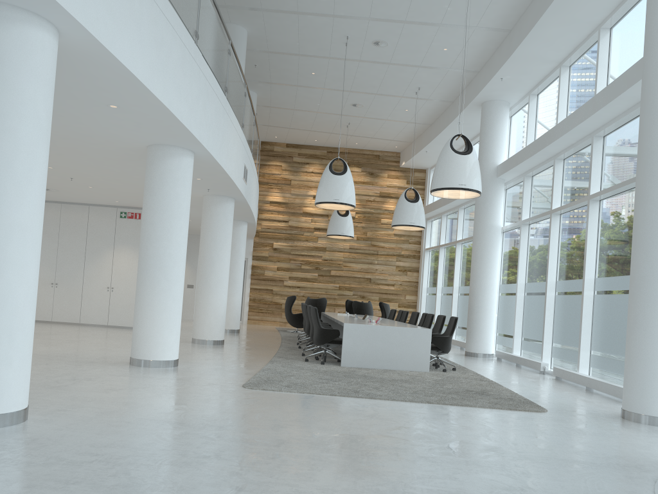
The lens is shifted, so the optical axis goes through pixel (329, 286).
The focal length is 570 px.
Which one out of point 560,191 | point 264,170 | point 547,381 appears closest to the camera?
point 547,381

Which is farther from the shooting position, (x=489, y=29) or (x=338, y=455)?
(x=489, y=29)

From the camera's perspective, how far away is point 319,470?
3.73m

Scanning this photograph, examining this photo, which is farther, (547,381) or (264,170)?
(264,170)

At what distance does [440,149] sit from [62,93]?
1395cm

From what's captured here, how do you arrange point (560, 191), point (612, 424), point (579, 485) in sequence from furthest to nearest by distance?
point (560, 191), point (612, 424), point (579, 485)

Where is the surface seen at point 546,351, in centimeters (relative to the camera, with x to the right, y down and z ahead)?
(427, 128, 1120)

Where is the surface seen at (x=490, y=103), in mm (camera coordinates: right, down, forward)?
(3875, -4391, 13665)

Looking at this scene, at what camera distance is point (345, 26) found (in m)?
11.7

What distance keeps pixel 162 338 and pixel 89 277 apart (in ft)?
25.0

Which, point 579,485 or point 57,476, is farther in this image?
point 579,485

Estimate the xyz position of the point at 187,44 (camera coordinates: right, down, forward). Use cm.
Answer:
(-169, -290, 684)

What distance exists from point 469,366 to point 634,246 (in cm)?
504

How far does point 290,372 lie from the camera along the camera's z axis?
836cm

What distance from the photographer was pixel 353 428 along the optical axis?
505 cm

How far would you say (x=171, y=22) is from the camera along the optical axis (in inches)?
246

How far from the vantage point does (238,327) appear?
51.6ft

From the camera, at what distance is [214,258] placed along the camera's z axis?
38.6 feet

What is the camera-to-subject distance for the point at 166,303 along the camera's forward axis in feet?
26.0

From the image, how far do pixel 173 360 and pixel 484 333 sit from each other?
8.01 metres

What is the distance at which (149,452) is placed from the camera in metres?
3.86

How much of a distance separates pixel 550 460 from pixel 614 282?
551cm

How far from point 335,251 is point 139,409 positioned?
52.6 feet
